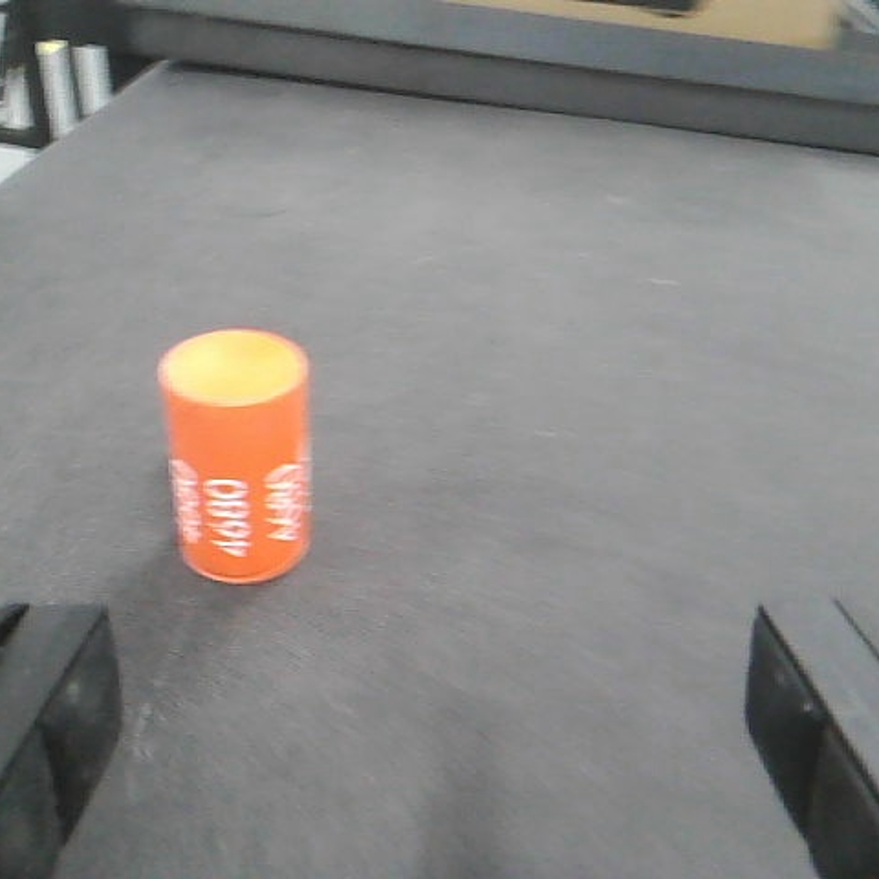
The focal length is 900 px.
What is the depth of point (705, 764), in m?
0.28
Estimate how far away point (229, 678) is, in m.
0.28
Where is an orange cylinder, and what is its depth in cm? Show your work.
Position in the image: (233, 383)
Opposite edges: (232, 330), (237, 582)
Span in pixels = sqrt((237 - 232)**2 + (582 - 330)**2) = 252 px
Real span ~ 8.5 cm
Distance from the camera = focal length * real span / span in pixels = 900 * 8.5 / 252 = 30.4 cm
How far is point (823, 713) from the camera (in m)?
0.09
